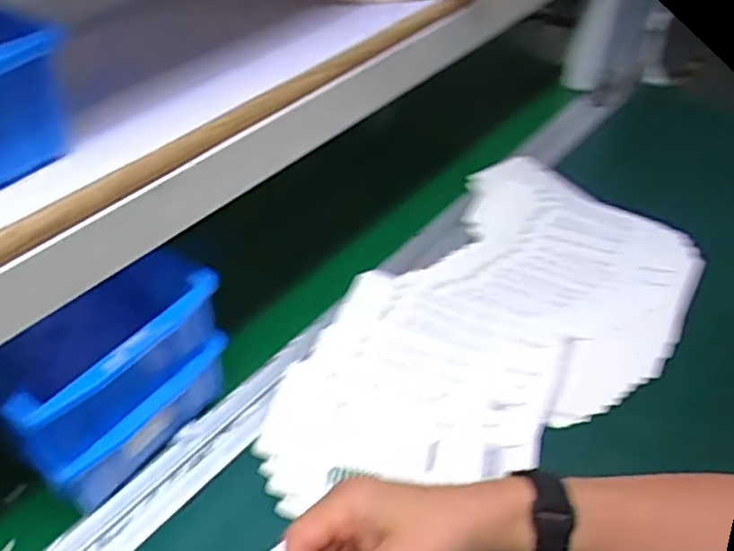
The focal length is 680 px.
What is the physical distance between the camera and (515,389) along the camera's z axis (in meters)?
0.500

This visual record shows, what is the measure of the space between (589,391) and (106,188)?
371 mm

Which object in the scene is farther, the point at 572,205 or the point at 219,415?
the point at 572,205

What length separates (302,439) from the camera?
47.2 centimetres

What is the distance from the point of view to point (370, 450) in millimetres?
471

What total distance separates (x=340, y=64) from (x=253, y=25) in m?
0.099

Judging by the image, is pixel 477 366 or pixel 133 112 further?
pixel 133 112

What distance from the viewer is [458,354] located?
1.690ft

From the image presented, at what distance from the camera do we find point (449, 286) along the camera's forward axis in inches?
22.46

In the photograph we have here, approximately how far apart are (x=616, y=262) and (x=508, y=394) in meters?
0.172

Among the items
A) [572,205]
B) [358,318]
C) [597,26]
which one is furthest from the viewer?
[597,26]

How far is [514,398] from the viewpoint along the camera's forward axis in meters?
0.495

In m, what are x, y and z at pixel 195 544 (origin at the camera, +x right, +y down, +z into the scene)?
(-0.110, 0.171, 0.432)

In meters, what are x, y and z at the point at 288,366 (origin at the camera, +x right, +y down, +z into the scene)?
(-0.061, 0.071, 0.528)

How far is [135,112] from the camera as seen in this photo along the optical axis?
23.12 inches

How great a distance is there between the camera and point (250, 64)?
514 mm

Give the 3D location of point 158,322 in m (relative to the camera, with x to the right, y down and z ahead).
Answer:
(-0.123, 0.028, 0.399)

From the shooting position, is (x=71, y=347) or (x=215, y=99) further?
(x=215, y=99)

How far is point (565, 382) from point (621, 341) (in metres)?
0.066

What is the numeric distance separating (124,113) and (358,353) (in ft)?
0.972

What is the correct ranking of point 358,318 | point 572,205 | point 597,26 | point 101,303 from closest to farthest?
point 101,303
point 358,318
point 572,205
point 597,26

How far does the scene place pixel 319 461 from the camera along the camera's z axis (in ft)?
1.526

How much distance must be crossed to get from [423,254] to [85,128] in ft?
1.063
